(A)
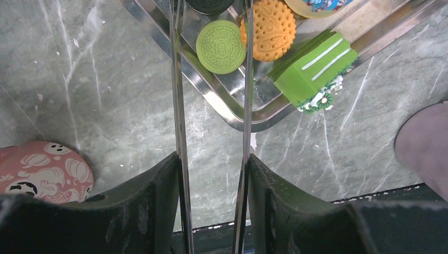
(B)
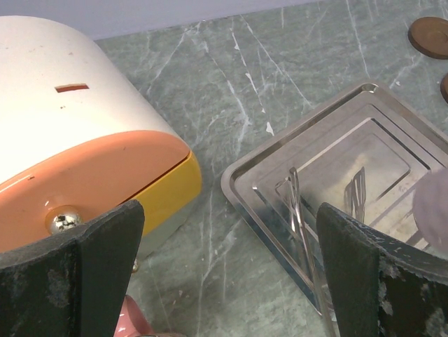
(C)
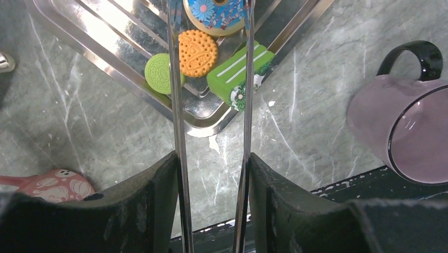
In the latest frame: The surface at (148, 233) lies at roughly 8.3 cm from the camera.
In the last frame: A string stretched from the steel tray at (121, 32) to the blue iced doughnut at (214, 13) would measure 11.1 cm.
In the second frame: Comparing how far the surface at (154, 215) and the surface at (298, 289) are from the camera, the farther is the surface at (298, 289).
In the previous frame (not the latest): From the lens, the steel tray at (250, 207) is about 43.4 cm away.
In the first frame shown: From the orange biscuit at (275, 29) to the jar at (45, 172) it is 23.4 cm.
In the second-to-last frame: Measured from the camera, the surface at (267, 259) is 40.2 cm away.
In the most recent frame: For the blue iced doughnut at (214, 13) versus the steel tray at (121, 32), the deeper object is the steel tray.
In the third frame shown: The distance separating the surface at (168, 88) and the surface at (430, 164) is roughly 26.9 cm.
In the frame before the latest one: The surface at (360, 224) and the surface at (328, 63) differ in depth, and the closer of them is the surface at (360, 224).
